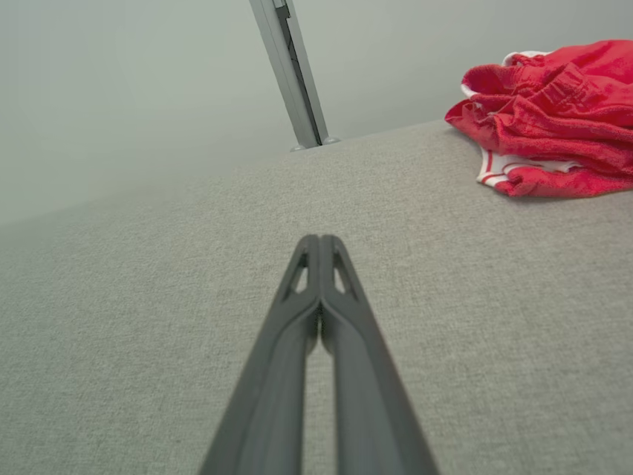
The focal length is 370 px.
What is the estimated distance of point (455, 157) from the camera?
318 millimetres

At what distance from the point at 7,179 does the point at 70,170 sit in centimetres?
18.0

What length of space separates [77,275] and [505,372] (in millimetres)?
346

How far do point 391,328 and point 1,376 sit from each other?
0.910ft

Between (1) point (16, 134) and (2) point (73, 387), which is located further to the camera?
(1) point (16, 134)

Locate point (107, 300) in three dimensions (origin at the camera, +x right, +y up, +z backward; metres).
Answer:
(-0.165, -0.049, -0.288)

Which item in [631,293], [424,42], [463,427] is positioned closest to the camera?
[463,427]

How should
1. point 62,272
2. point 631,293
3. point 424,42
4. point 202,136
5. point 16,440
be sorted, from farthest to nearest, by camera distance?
point 202,136 > point 424,42 > point 62,272 > point 16,440 > point 631,293

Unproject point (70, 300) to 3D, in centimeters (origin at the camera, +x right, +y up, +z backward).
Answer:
(-20.5, -5.2, -30.3)

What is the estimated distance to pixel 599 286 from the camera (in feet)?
0.617

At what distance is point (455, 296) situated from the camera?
206 millimetres

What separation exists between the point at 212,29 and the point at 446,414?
2.162ft

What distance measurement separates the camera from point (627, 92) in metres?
0.216

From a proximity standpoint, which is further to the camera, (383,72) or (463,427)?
(383,72)

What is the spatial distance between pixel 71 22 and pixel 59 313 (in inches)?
22.94

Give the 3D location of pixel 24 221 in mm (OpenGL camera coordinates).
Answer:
(-416, 22, -515)

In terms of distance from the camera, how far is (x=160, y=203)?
0.409m

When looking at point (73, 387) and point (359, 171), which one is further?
point (359, 171)

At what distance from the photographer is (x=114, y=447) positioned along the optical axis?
197 mm

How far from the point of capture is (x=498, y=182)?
0.259 meters

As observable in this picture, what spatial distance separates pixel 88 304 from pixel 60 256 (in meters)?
0.121

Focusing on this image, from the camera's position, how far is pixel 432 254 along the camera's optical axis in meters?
0.233

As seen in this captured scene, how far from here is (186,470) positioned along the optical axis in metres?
0.178
